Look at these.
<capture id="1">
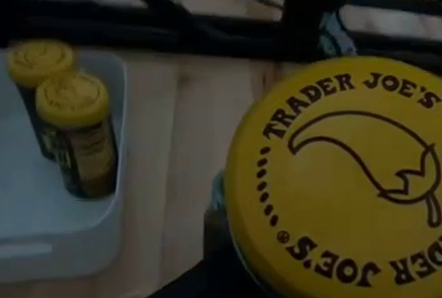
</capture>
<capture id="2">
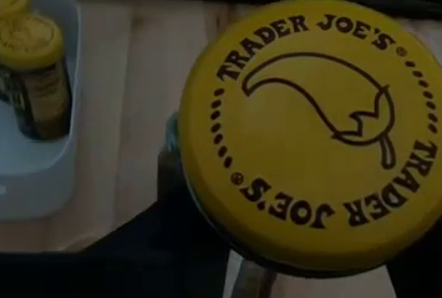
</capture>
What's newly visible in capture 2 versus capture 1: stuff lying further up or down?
down

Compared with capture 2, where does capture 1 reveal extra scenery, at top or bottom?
top

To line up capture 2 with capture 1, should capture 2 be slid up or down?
down

